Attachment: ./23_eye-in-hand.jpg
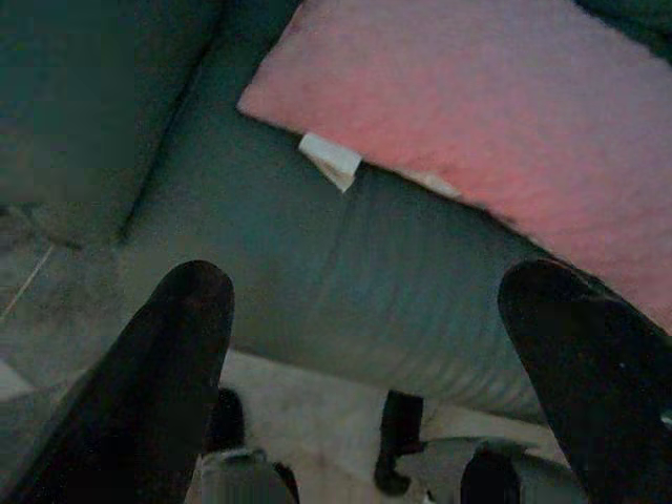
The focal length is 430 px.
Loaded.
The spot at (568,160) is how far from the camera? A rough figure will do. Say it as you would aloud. thirteen inches
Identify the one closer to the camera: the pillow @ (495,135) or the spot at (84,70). the spot at (84,70)
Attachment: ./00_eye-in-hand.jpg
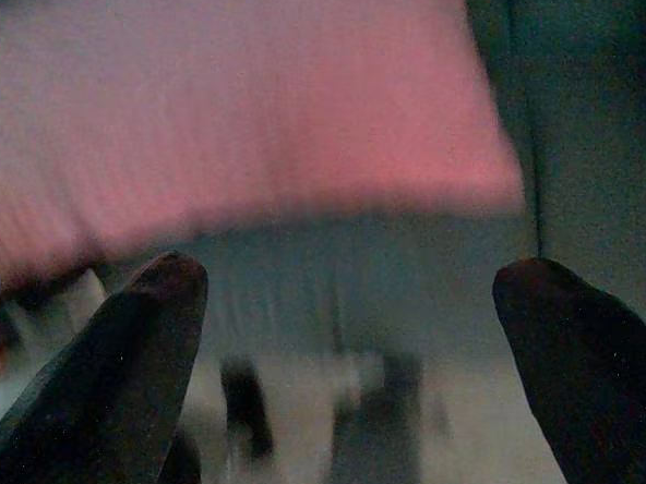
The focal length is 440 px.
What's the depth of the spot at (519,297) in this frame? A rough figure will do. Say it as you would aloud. four inches
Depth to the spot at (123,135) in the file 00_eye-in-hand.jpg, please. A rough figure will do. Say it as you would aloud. thirteen inches
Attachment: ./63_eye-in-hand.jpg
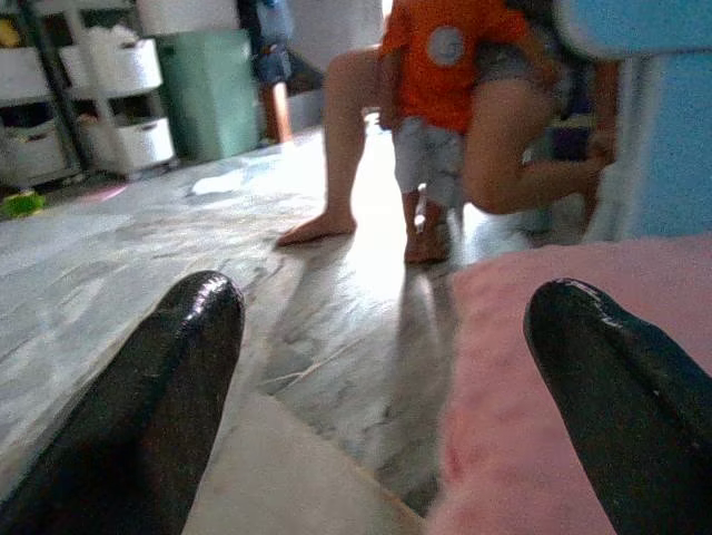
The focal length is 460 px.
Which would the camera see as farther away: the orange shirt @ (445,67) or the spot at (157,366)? the orange shirt @ (445,67)
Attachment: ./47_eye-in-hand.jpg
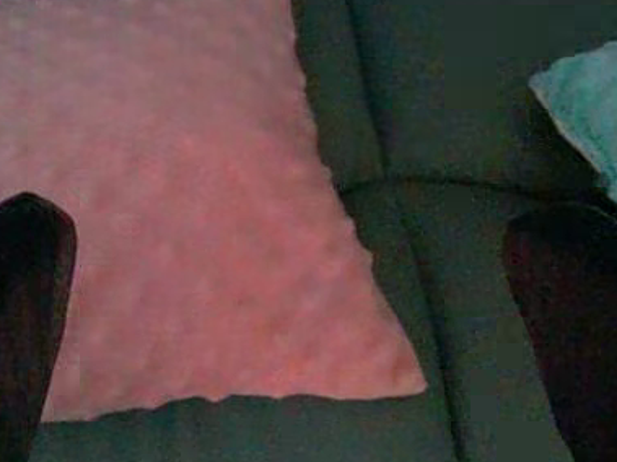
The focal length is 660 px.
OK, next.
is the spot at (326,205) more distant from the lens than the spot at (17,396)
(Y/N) Y
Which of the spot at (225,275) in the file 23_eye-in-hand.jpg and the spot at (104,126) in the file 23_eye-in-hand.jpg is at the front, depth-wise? the spot at (225,275) in the file 23_eye-in-hand.jpg
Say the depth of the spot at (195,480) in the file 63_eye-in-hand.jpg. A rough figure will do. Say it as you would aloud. three inches
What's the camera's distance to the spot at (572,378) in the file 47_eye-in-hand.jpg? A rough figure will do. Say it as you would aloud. four inches
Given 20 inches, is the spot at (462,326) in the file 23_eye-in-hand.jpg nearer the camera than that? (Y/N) Y
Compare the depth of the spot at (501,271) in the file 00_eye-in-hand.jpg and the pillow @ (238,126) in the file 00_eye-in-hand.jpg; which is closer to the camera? the spot at (501,271) in the file 00_eye-in-hand.jpg
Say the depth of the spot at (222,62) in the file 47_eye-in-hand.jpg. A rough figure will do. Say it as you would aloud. twelve inches
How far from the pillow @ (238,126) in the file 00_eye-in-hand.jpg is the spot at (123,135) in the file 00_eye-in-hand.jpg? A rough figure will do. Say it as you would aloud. four inches
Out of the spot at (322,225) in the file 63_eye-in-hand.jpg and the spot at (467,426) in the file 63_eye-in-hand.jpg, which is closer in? the spot at (467,426) in the file 63_eye-in-hand.jpg
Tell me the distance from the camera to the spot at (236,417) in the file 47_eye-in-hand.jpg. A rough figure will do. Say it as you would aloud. twelve inches
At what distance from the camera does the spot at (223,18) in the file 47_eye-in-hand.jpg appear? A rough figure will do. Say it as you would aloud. twelve inches
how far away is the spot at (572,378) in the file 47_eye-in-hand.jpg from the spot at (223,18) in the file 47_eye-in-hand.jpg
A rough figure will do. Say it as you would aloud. ten inches
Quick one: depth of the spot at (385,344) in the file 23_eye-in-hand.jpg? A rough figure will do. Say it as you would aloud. fourteen inches
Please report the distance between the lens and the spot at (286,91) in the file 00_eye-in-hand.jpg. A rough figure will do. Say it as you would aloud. twelve inches
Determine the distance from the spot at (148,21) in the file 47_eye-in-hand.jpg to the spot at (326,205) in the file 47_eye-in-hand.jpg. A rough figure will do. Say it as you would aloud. five inches
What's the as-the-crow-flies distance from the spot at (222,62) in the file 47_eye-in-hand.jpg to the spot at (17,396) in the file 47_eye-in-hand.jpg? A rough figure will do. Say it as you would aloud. ten inches
